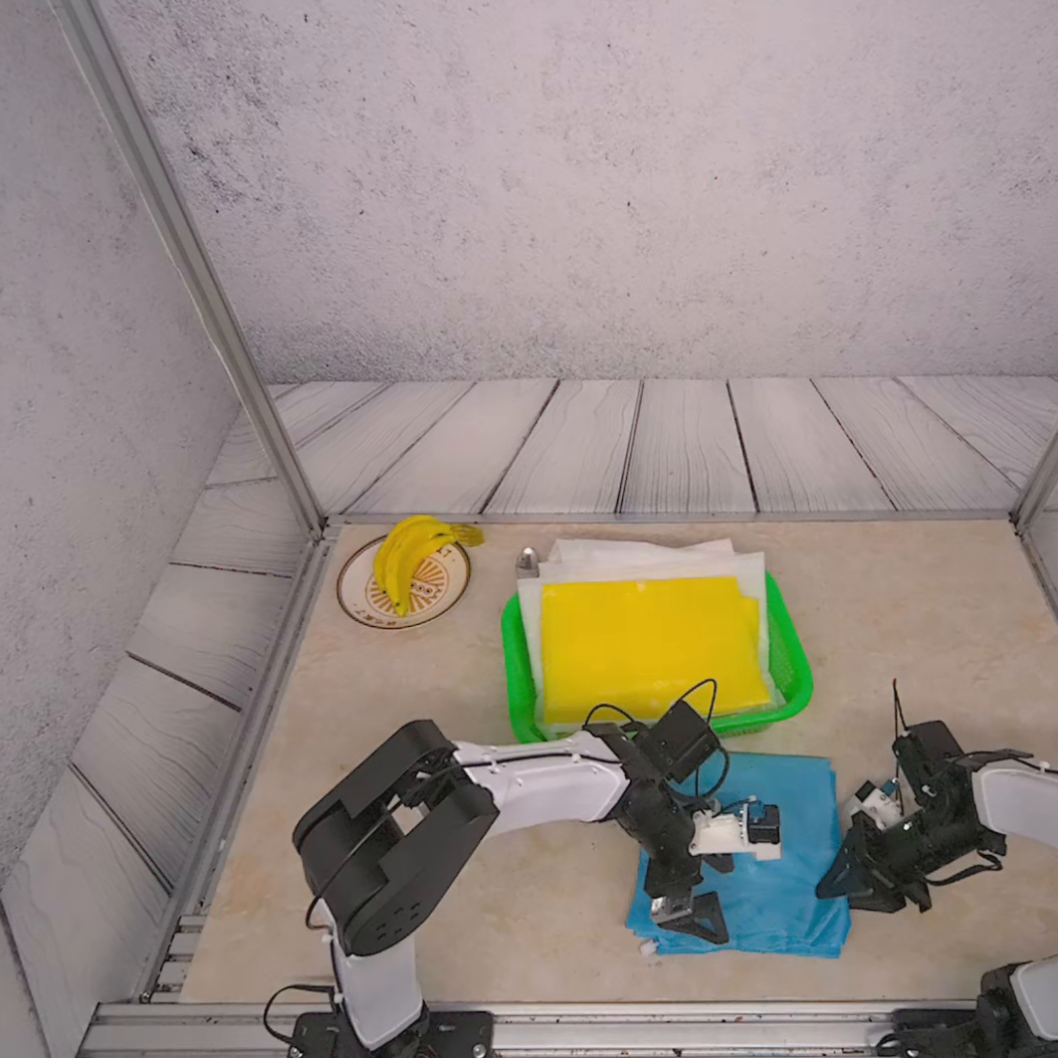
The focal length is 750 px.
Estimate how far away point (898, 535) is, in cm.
122.0
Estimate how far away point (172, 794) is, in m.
0.89
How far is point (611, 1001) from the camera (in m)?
0.78
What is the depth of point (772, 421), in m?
1.14
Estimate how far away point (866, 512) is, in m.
1.26
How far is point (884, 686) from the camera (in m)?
1.04
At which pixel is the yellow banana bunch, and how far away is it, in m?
(408, 539), 1.124 m
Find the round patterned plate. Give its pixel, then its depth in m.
(440, 582), 1.146 m
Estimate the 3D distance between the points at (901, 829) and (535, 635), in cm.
48.2
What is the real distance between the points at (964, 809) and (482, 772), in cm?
43.9
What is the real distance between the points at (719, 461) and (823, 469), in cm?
17.0
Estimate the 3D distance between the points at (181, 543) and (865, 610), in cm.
92.3
